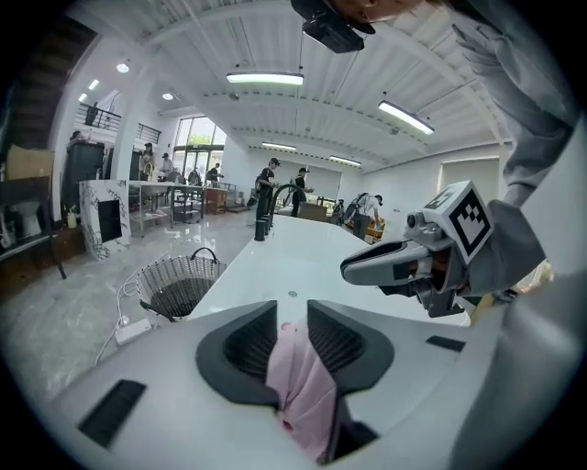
How far is point <303, 222> from me, looking through this camera? Tell me briefly.
1.37 metres, roughly.
What distance separates point <413, 267> from point <399, 125>? Tell me briefly.
Roughly 3.81 metres.
Figure out whether point <413, 267> or point <251, 174> is nearer the camera. Answer in a sentence.
That's point <413, 267>.
Give me the difference in range between point <235, 163> and point <399, 125>, the first being farther. Answer in a sentence.
Point <235, 163> sits 2.60 metres further back.
Along the viewing direction, how far away is point <241, 216>? Tell me briefly.
Close to 4.18 metres.
0.6 metres: is point <260, 296> farther than that from the camera? Reply YES or NO.
NO
